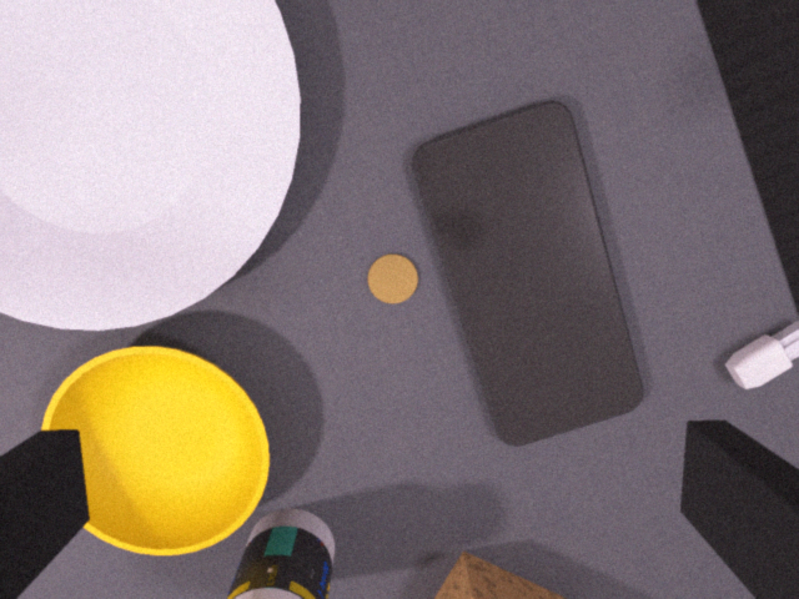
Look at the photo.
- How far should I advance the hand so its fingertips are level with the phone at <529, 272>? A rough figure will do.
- The phone at <529, 272>: 17 centimetres.
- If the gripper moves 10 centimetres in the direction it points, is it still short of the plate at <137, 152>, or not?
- yes
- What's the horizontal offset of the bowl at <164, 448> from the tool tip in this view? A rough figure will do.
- 11 centimetres left, roughly.
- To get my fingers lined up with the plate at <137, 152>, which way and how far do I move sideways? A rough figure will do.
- 11 centimetres left to line up with the plate at <137, 152>.
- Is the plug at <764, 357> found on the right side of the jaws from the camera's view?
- yes
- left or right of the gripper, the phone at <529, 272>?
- right
